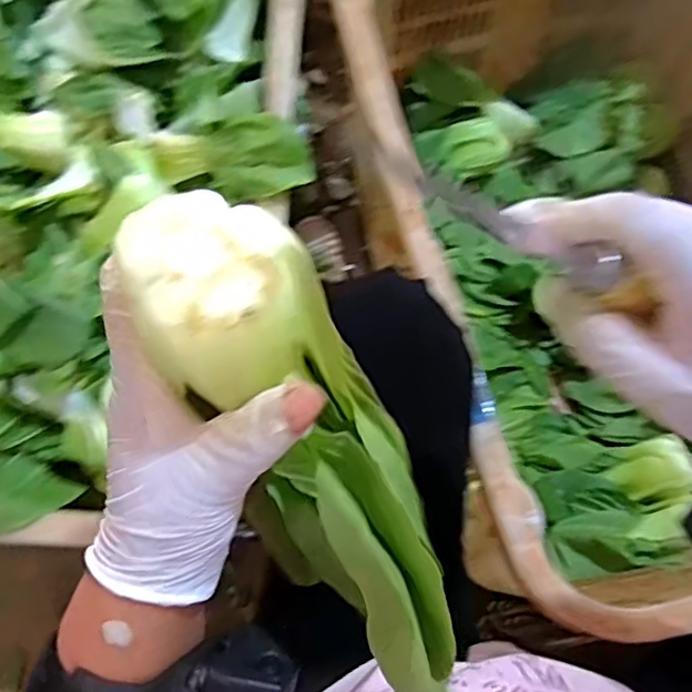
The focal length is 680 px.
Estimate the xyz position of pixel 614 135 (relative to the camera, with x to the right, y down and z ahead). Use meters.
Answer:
(0.306, -0.233, 0.850)

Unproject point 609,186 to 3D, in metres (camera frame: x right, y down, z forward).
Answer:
(0.307, -0.178, 0.861)

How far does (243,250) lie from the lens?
0.206 meters

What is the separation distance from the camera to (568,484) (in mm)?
775

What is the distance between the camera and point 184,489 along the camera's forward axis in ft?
0.716

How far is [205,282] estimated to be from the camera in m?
0.200

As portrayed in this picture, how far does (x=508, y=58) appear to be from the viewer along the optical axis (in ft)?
2.915

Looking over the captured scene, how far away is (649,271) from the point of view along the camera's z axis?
0.245 meters

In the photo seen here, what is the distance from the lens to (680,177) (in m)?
0.936

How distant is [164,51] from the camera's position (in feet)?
2.093

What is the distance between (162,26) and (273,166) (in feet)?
0.692

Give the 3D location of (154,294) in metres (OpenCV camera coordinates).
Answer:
(-0.058, -0.013, 0.200)

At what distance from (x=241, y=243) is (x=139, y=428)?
7.6cm

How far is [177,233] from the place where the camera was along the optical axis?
0.214m
